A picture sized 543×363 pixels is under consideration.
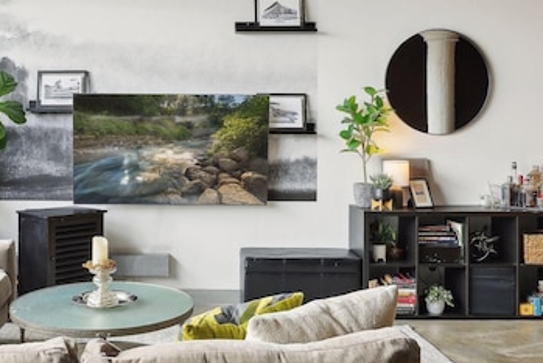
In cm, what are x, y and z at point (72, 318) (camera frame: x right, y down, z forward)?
(-87, 60, 278)

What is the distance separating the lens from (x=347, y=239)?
4968 mm

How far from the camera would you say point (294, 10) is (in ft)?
15.7

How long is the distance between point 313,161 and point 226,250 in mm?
927

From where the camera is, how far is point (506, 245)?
4838 mm

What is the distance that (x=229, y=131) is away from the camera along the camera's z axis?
474 centimetres

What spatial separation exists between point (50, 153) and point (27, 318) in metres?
2.15

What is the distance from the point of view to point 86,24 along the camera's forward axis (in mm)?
4647

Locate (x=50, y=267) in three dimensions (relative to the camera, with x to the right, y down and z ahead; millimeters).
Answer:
(-1488, 579, 4271)

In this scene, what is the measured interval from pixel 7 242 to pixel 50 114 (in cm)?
120

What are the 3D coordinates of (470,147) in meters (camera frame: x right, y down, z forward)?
(1.46, -0.26, 5.00)

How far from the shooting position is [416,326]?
4512 mm

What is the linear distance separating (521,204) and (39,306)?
341cm

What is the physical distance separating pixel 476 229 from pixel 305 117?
1483mm

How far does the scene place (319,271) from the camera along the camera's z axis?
4565mm

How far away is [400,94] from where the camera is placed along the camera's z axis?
491 cm

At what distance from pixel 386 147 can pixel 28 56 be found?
2.75 meters

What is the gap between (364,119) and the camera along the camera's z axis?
15.2 feet
